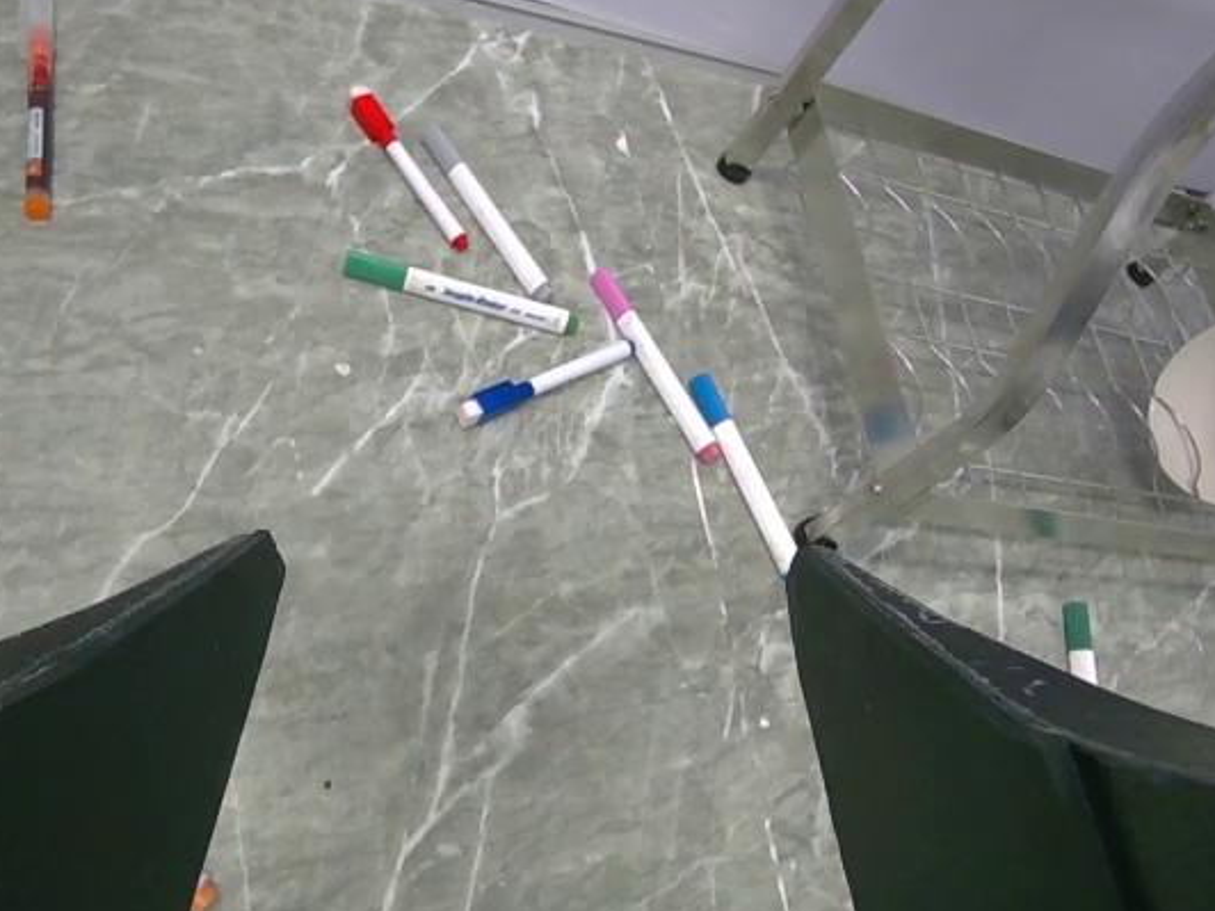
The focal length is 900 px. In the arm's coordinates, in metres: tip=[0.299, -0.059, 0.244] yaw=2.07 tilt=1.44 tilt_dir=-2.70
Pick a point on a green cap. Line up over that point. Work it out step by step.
Green cap: at (373, 268)
Spot straight below the gripper: (331, 798)
Error right in the picture ≈ -0.017 m (measured parallel to the ground, though from here the point appears right of the landing spot)
Error up in the picture ≈ 0.246 m
Picture right, in the arm's axes = (cos(yaw), sin(yaw)) = (cos(2.07), sin(2.07)) = (-0.479, 0.878)
Picture up, in the arm's axes = (-sin(yaw), cos(yaw)) = (-0.878, -0.479)
Move = error right × picture right + error up × picture up = -0.017 × (-0.479, 0.878) + 0.246 × (-0.878, -0.479) = (-0.208, -0.133) m
New position = tip + move = (0.299, -0.059) + (-0.208, -0.133) = (0.091, -0.192) m
Distance to move = √((-0.208)² + (-0.133)²) = 0.247 m
Lined up already (within 0.02 m)? 0.247 ≥ 0.02, so no
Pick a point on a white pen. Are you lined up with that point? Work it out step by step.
White pen: at (530, 277)
Spot straight below the gripper: (331, 798)
Error right in the picture ≈ 0.064 m
Error up in the picture ≈ 0.265 m
Picture right, in the arm's axes = (cos(yaw), sin(yaw)) = (cos(2.07), sin(2.07)) = (-0.479, 0.878)
Picture up, in the arm's axes = (-sin(yaw), cos(yaw)) = (-0.878, -0.479)
Move = error right × picture right + error up × picture up = 0.064 × (-0.479, 0.878) + 0.265 × (-0.878, -0.479) = (-0.263, -0.071) m
New position = tip + move = (0.299, -0.059) + (-0.263, -0.071) = (0.036, -0.130) m
Distance to move = √((-0.263)² + (-0.071)²) = 0.272 m
Lined up (within 0.02 m)? 0.272 ≥ 0.02, so no
